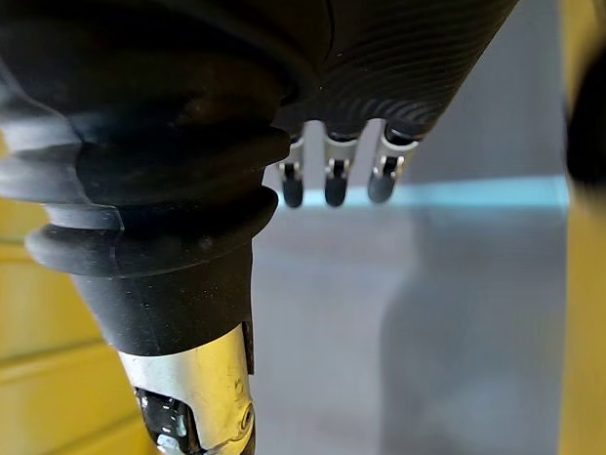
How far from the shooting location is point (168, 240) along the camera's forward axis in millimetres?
61

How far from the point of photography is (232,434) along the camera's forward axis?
3.56 inches

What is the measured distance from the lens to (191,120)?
0.06 metres

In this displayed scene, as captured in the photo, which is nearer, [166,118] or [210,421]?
[166,118]

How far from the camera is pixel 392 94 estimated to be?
0.09m

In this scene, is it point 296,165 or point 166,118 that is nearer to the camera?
point 166,118

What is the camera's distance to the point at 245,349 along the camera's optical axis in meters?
0.10

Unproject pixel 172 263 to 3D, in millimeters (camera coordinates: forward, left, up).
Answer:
(62, 28, -8)

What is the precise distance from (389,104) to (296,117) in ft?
0.10

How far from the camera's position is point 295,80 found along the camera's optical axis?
64mm

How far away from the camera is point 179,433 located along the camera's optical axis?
82mm

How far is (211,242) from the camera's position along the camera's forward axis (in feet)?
0.21

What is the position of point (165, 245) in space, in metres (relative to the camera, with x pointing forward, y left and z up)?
(0.061, 0.028, -0.004)

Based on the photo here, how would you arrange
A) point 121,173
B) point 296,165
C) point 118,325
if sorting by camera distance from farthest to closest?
point 296,165 > point 118,325 > point 121,173

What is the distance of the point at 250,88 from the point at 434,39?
4.3cm

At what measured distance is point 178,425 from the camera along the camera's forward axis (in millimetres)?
83

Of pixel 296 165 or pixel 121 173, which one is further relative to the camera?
pixel 296 165

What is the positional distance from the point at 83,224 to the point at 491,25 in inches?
3.88

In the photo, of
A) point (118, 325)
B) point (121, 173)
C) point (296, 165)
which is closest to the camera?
point (121, 173)

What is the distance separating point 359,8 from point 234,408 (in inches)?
4.27

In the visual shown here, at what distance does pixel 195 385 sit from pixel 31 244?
0.05m

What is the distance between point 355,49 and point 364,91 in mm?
19

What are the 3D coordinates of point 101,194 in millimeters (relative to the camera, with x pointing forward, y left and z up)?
(53, 36, 6)
